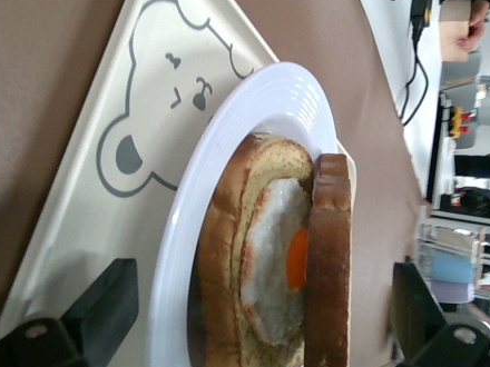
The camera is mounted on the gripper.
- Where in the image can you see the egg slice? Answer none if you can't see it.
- (267, 278)
